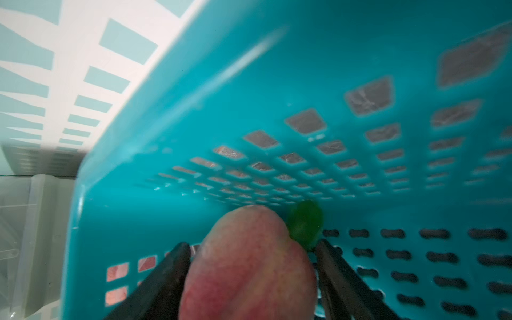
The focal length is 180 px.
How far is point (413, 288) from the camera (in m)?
0.084
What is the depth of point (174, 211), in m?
0.112
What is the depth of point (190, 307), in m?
0.071
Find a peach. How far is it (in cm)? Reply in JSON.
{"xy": [251, 278], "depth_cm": 7.3}
